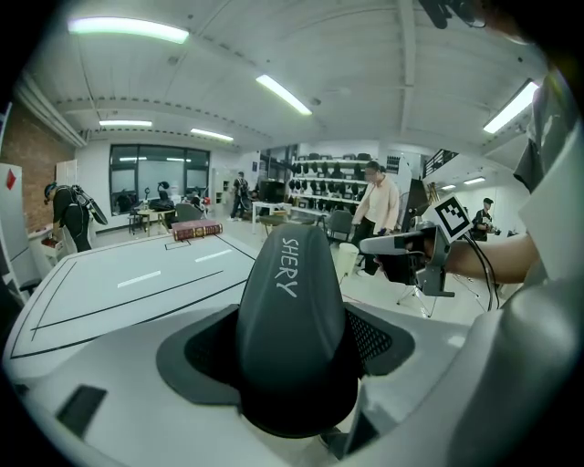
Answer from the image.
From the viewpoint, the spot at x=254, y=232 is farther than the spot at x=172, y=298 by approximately 10.0 ft.
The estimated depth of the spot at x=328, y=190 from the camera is 10.1 ft.
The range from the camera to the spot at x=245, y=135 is 11.9 ft.
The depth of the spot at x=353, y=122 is 8.4 ft.
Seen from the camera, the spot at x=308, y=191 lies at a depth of 11.0 ft.
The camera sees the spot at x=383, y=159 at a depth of 8.3 ft.
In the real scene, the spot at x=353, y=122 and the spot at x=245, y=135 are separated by 10.2 ft, point to point.
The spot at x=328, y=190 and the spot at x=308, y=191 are 1.7 ft apart.
